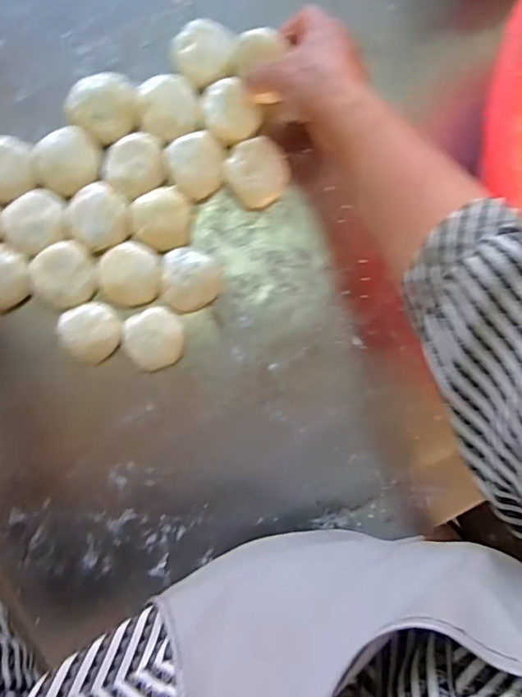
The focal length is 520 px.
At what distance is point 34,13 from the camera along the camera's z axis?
46.3cm

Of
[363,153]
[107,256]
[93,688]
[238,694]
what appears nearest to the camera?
[238,694]

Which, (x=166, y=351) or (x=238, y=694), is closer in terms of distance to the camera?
(x=238, y=694)

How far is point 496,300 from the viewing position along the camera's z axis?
0.955 ft

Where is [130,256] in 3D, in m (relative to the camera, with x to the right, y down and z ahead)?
(-0.116, -0.082, 0.458)

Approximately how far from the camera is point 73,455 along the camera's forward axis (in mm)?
482

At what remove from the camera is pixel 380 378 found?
49.7cm

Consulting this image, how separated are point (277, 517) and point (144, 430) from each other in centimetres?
15.1

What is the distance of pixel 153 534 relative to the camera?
484mm

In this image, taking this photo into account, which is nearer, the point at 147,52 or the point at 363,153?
the point at 363,153

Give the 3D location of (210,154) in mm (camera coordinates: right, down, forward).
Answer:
(-46, -175, 467)

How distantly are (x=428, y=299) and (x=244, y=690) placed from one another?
0.779 feet

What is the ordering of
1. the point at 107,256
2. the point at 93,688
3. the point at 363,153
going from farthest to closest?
the point at 107,256 → the point at 363,153 → the point at 93,688

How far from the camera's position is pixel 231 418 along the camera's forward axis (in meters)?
0.49

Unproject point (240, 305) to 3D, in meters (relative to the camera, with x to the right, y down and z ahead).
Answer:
(-0.019, -0.040, 0.486)

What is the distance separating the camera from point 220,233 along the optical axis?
48.4 centimetres

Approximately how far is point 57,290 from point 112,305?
49 mm

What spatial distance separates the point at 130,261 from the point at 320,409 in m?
0.22

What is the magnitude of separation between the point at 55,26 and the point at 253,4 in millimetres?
180

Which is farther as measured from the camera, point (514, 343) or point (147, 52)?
point (147, 52)

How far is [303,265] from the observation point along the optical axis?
490 mm

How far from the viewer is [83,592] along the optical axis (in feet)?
1.57

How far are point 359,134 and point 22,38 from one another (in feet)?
1.08
